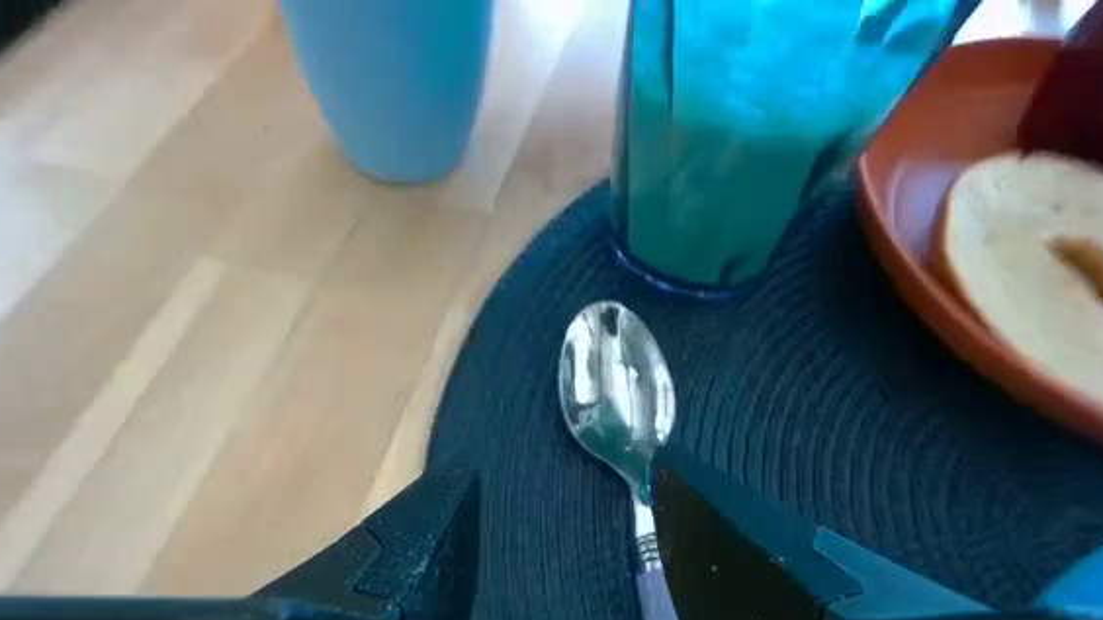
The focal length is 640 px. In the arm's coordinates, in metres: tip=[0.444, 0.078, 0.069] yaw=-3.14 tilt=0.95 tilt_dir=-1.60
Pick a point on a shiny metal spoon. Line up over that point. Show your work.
Shiny metal spoon: pixel (618, 403)
Going straight down, the gripper lands at: (535, 584)
Offset right in the image ≈ 0.025 m
Offset up in the image ≈ 0.049 m
Image right, in the arm's axes = (cos(yaw), sin(yaw)) = (cos(-3.14), sin(-3.14)) = (-1.000, -0.002)
Image up, in the arm's axes = (-sin(yaw), cos(yaw)) = (0.002, -1.000)
Move = offset right · image right + offset up · image up = 0.025 · (-1.000, -0.002) + 0.049 · (0.002, -1.000) = (-0.025, -0.049) m
Target = tip + move = (0.444, 0.078) + (-0.025, -0.049) = (0.419, 0.029) m
Distance to move = √((-0.025)² + (-0.049)²) = 0.055 m
Lined up to begin with (within 0.02 m)? 0.055 ≥ 0.02, so no
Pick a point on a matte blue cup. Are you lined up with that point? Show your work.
Matte blue cup: pixel (388, 81)
Going straight down, the gripper lands at: (535, 584)
Offset right in the image ≈ -0.049 m
Offset up in the image ≈ 0.145 m
Image right, in the arm's axes = (cos(yaw), sin(yaw)) = (cos(-3.14), sin(-3.14)) = (-1.000, -0.002)
Image up, in the arm's axes = (-sin(yaw), cos(yaw)) = (0.002, -1.000)
Move = offset right · image right + offset up · image up = -0.049 · (-1.000, -0.002) + 0.145 · (0.002, -1.000) = (0.049, -0.145) m
Target = tip + move = (0.444, 0.078) + (0.049, -0.145) = (0.493, -0.067) m
Distance to move = √(0.049² + (-0.145)²) = 0.153 m
Lined up (within 0.02 m)? 0.153 ≥ 0.02, so no
